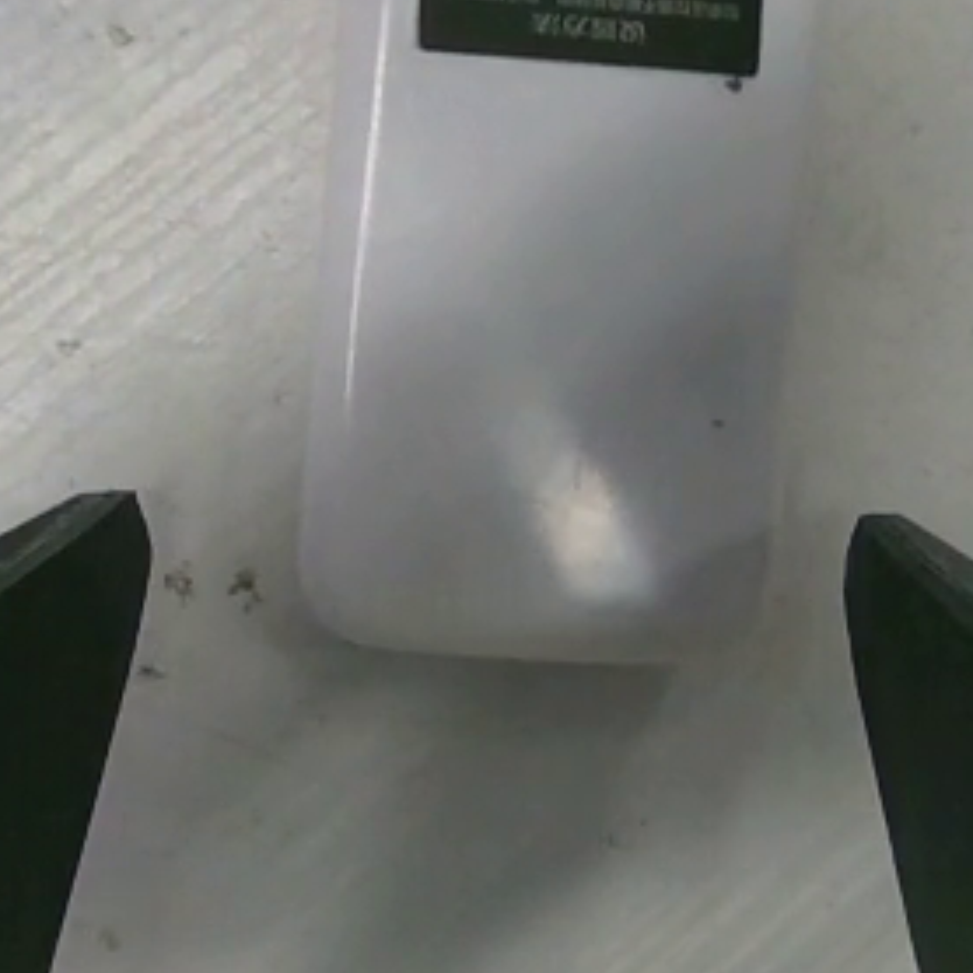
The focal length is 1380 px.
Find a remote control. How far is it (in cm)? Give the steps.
Pixel: (561, 330)
Edge pixels: (340, 77), (807, 112)
Apparent size = sqrt((807 - 340)^2 + (112 - 77)^2) = 468 px
Actual size ≈ 5.0 cm
Depth = focal length * actual size / apparent size = 1380 * 5.0 / 468 = 14.7 cm
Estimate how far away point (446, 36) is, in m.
0.144
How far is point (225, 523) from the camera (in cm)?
16.3
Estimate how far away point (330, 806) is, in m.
0.167
